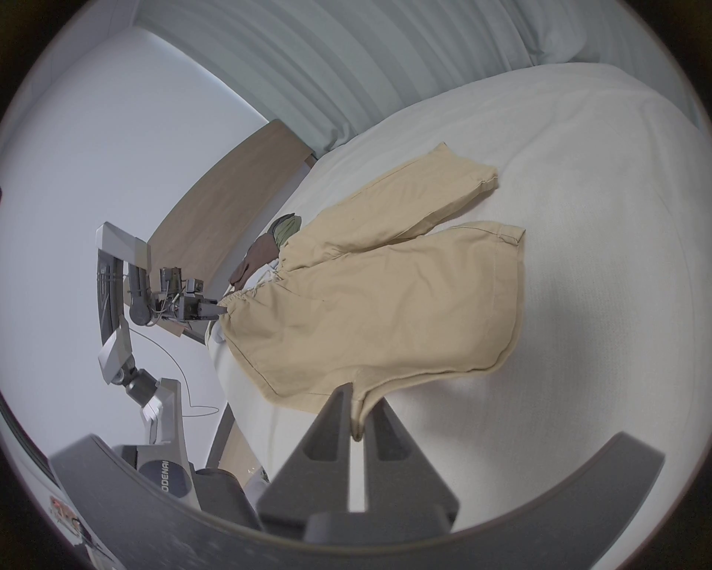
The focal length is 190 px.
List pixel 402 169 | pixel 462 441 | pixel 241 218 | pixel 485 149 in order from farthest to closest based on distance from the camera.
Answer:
pixel 241 218 > pixel 402 169 > pixel 485 149 > pixel 462 441

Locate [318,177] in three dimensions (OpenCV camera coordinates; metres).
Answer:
(-0.179, -0.537, 0.871)

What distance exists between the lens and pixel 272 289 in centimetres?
37.7

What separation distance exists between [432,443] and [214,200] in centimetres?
126.4

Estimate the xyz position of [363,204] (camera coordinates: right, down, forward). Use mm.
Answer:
(16, -160, 360)

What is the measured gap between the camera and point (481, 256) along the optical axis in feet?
0.496

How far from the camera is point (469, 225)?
0.543 feet

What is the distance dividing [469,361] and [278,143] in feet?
5.084

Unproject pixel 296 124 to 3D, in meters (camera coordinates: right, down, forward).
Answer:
(-0.406, -1.115, 1.058)

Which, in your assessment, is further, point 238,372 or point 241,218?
point 241,218

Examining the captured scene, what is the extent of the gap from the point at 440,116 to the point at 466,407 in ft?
2.375

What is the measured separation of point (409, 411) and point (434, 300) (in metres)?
0.097

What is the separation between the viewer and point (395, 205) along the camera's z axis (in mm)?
294

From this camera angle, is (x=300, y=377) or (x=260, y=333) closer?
(x=300, y=377)

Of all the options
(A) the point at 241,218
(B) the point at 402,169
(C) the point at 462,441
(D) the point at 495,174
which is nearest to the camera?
(C) the point at 462,441

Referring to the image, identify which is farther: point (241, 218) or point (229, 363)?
point (241, 218)

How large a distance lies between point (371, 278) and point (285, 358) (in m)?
0.164

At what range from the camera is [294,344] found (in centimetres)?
25.8

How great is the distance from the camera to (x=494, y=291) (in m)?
0.130

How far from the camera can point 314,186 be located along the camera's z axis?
817mm

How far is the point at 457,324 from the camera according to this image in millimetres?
139

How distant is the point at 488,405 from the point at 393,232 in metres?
0.203

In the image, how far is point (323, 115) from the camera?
38.92 inches
